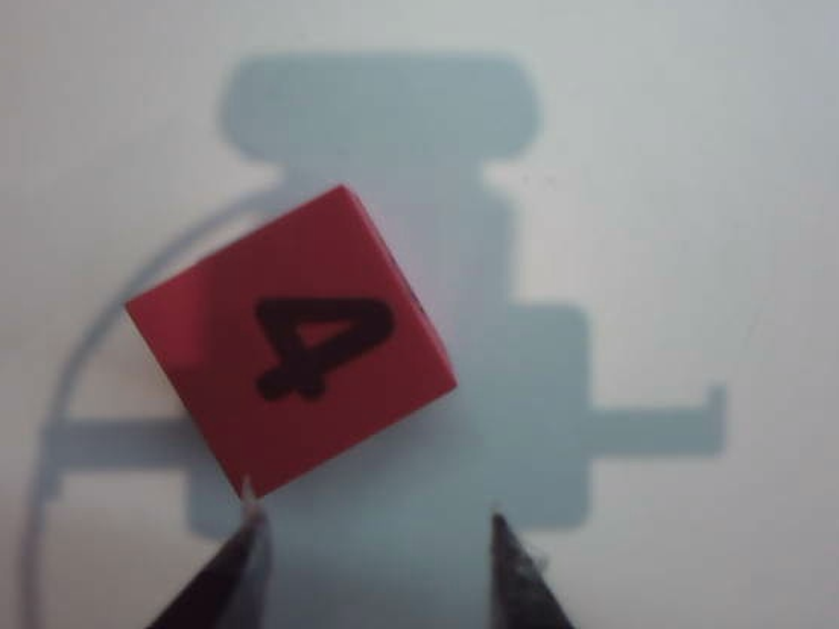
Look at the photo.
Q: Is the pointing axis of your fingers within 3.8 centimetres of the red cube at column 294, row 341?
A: Yes
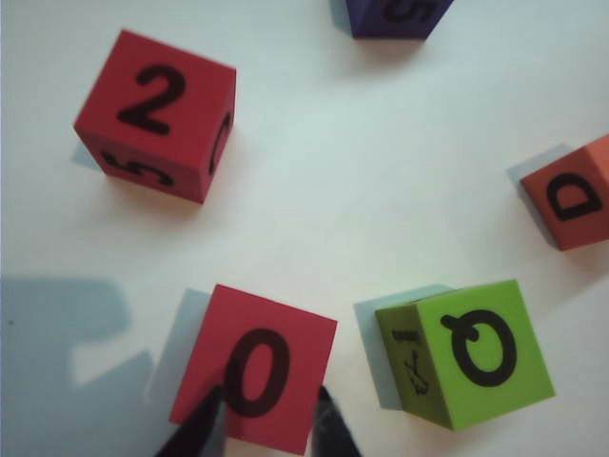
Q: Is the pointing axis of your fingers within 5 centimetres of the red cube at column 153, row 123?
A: No
